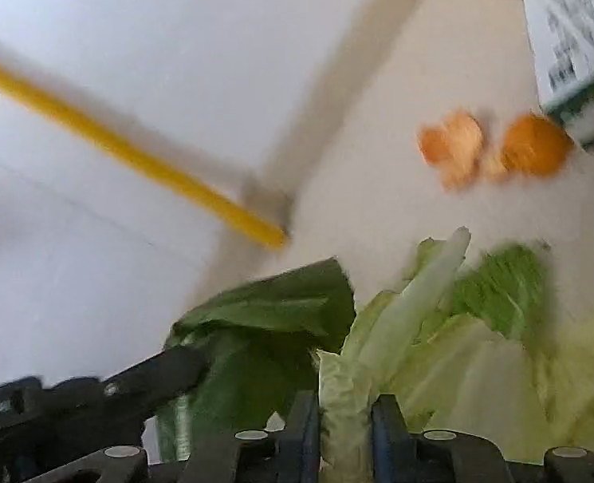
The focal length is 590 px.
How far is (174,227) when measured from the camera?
1.832ft

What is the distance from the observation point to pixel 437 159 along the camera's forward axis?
14.25 inches

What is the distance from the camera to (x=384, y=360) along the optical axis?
0.143 m

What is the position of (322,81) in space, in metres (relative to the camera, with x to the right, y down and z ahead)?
(0.023, -0.152, 0.551)

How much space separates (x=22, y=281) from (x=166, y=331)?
15.3 centimetres

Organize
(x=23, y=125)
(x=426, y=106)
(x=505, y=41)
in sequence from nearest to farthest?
(x=505, y=41)
(x=426, y=106)
(x=23, y=125)

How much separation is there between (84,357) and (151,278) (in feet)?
0.356

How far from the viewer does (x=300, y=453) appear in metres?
0.102

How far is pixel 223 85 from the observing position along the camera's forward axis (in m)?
0.537

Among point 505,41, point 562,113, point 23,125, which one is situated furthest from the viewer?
point 23,125

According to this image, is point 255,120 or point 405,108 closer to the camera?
point 405,108

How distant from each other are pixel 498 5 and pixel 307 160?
23.1 cm

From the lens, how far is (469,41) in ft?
1.412

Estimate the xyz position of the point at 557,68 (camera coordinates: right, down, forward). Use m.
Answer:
(0.122, -0.084, 0.255)

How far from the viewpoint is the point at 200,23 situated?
514mm

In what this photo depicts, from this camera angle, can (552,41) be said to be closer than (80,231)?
Yes

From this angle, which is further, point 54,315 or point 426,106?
point 54,315

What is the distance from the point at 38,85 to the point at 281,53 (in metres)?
0.227

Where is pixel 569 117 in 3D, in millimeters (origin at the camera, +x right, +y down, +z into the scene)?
(124, -58, 249)

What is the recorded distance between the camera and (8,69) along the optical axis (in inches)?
18.55

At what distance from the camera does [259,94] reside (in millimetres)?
549

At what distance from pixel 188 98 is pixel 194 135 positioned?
0.035 m

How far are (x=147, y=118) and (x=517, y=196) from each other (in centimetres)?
34.8
